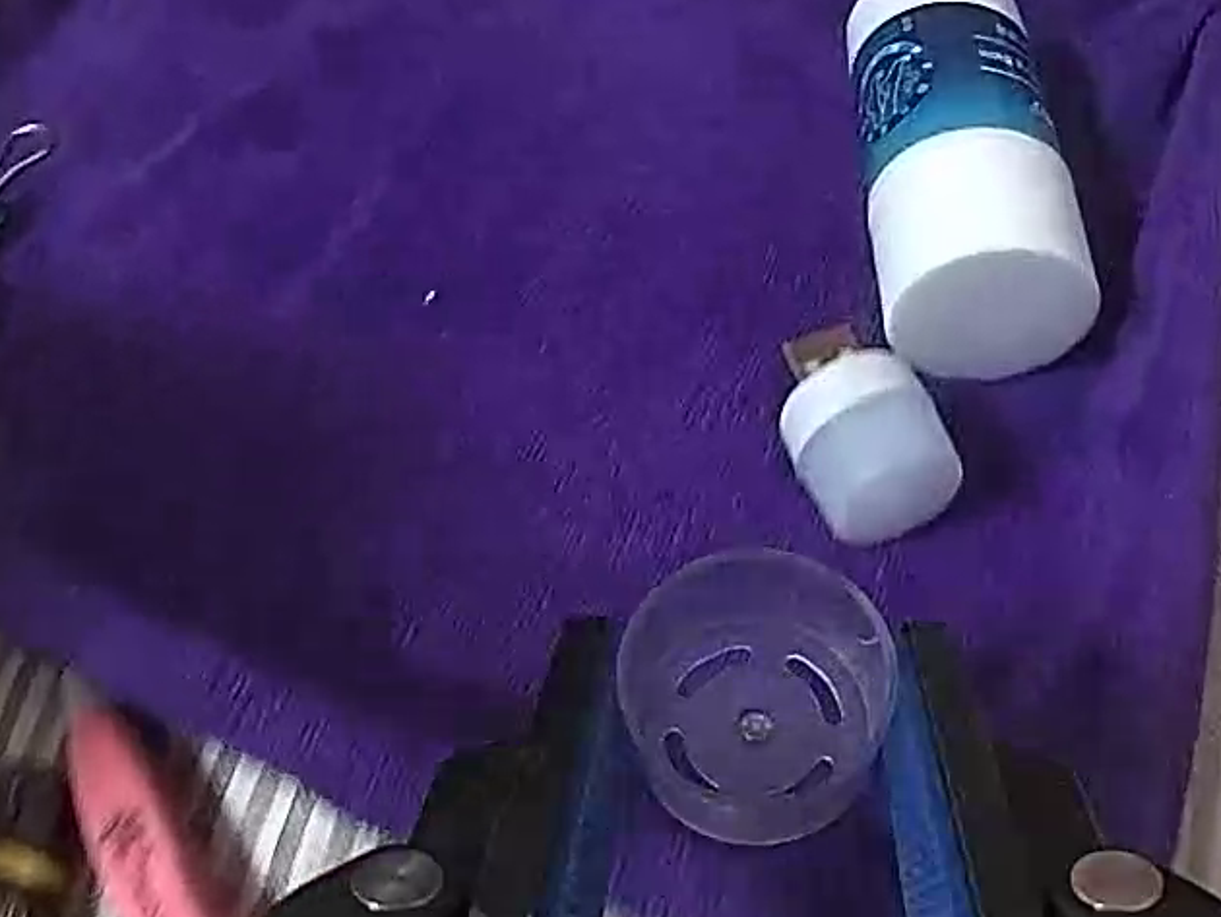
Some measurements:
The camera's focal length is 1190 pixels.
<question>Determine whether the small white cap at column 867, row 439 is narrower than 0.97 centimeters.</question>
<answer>no</answer>
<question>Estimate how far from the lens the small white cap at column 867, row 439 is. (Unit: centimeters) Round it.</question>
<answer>18 centimeters.</answer>
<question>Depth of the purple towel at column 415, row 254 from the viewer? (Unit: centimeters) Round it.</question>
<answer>23 centimeters from the camera.</answer>
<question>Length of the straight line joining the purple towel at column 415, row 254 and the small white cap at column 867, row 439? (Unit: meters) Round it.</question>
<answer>Best guess: 0.10 meters.</answer>
